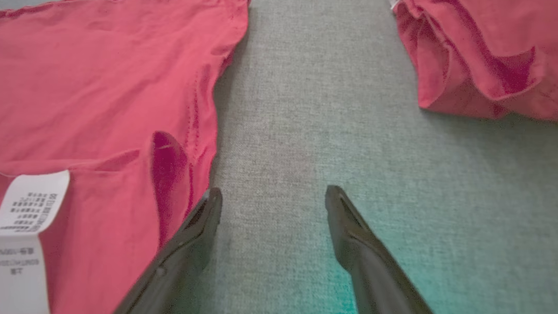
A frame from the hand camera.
Going straight from the label at x=19, y=242 to the spot at x=189, y=140 covers 7.7 centimetres.
The picture puts the spot at x=74, y=223 at a depth of 10.3 centimetres.
The camera's distance to the label at x=19, y=242 comes out to 8.9 centimetres.
The camera is separated from the red hem at x=92, y=166 by 11.4 centimetres.
In the real scene, the spot at x=297, y=313 and the spot at x=161, y=123 are separated by 10.7 centimetres, point to point.
Out of the spot at x=161, y=123 and the spot at x=461, y=270, closest to the camera is the spot at x=461, y=270.
The distance from the spot at x=295, y=237 to the red hem at x=92, y=166 is 9.8 centimetres.
The estimated depth of the spot at x=295, y=237 from the camera is 10.6 centimetres.
